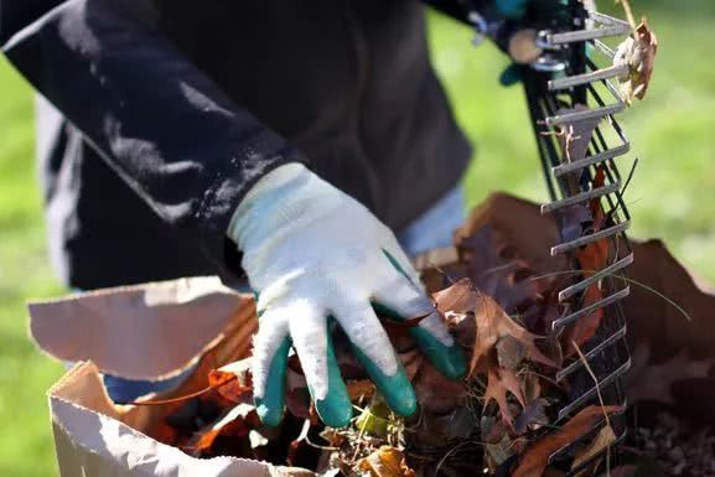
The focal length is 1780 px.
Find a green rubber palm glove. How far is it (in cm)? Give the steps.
Pixel: (327, 288)
Edge pixels: (268, 174), (399, 414)
Size in the image = sqrt((399 - 268)**2 + (414 - 174)**2) = 273 px
Real size ~ 19.9 cm
Depth = focal length * real size / size in the image = 1780 * 19.9 / 273 = 129.8 cm
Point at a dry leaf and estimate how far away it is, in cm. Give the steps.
Pixel: (486, 323)
Edge pixels: (443, 290), (552, 366)
Size in the image = sqrt((552 - 443)**2 + (366 - 290)**2) = 133 px
Real size ~ 9.2 cm
Depth = focal length * real size / size in the image = 1780 * 9.2 / 133 = 123.1 cm
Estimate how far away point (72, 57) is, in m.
1.41
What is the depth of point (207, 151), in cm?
135.7
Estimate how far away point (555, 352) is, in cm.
125.0
